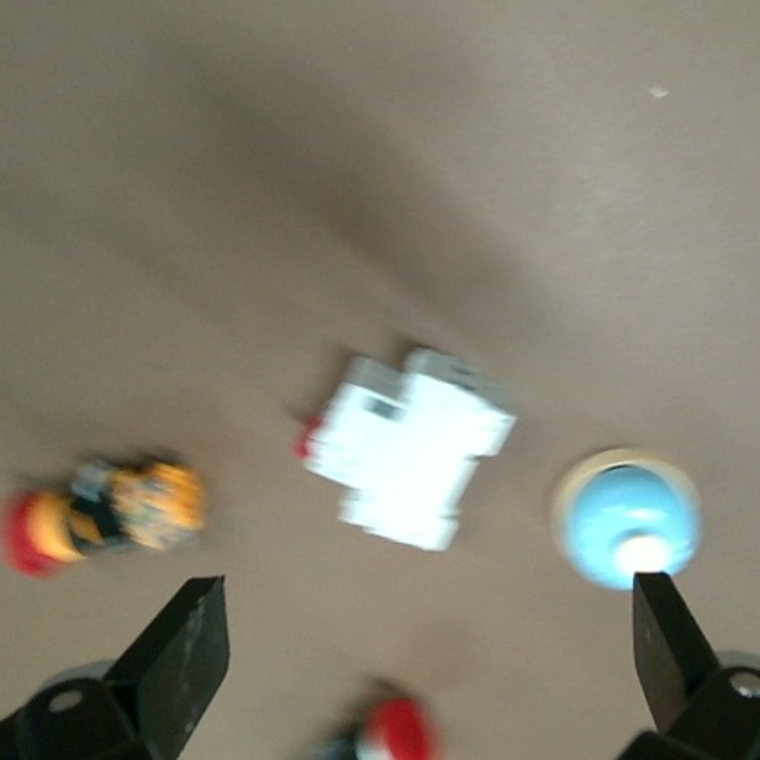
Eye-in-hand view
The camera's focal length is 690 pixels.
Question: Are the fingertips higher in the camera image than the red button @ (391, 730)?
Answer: yes

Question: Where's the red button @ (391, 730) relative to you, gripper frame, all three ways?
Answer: left 0.029 meters, then down 0.159 meters, then forward 0.163 meters

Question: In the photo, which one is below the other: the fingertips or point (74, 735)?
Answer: point (74, 735)

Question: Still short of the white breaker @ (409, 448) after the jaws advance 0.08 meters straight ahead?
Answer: yes

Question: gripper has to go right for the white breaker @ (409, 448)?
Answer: no

